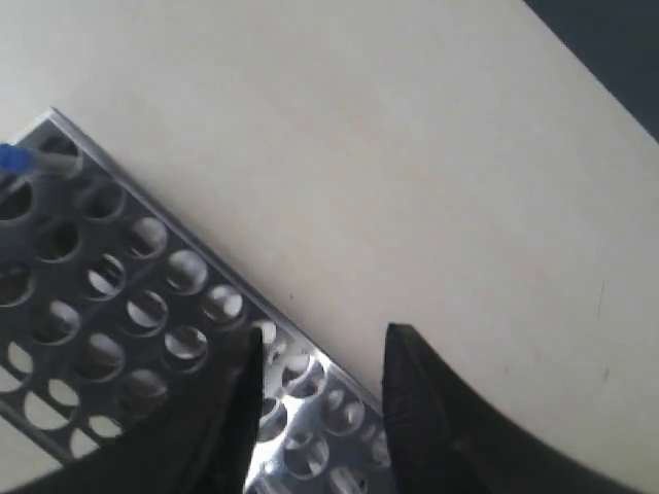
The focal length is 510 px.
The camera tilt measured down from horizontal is 76°.
